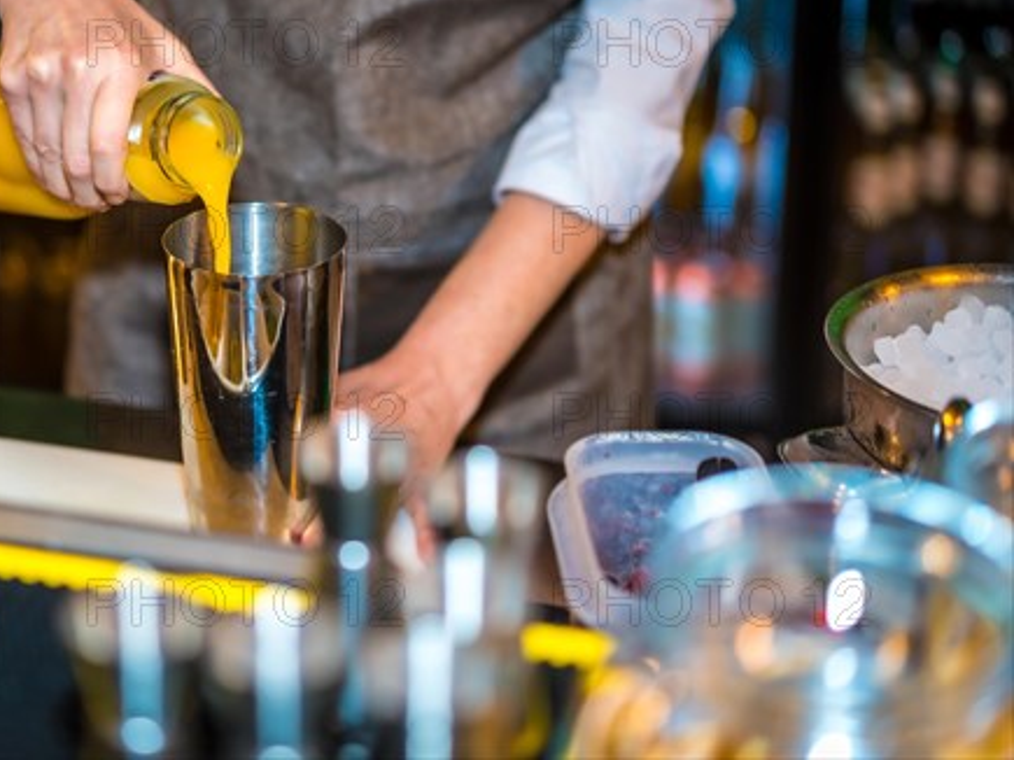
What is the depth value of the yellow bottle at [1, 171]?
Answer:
Roughly 1.58 meters.
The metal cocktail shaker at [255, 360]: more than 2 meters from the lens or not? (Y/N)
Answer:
N
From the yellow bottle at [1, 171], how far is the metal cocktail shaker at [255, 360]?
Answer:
My estimate is 0.34 meters.
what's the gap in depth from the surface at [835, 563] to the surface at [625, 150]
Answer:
About 0.57 meters further away.
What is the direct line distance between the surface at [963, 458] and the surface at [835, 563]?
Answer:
approx 0.09 meters
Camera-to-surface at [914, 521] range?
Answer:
Looks like 1.09 meters.
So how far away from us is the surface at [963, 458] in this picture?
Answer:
About 1.17 meters from the camera.
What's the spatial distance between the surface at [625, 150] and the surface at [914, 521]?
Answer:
Roughly 0.61 meters in a straight line.
